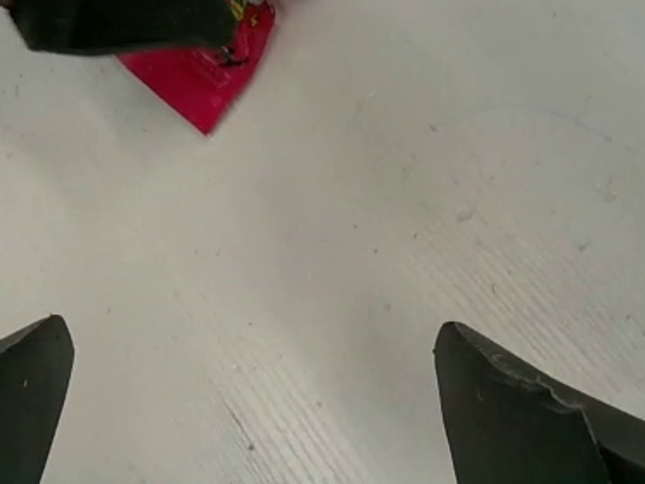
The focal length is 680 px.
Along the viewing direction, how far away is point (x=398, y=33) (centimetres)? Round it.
Roughly 30 centimetres
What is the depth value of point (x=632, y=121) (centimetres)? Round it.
Roughly 28 centimetres
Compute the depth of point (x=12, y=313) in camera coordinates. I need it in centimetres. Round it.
Roughly 31 centimetres
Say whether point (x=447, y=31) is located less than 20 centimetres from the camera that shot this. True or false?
False
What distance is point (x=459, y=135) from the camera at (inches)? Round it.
Roughly 11 inches
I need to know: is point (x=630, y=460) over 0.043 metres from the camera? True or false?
True
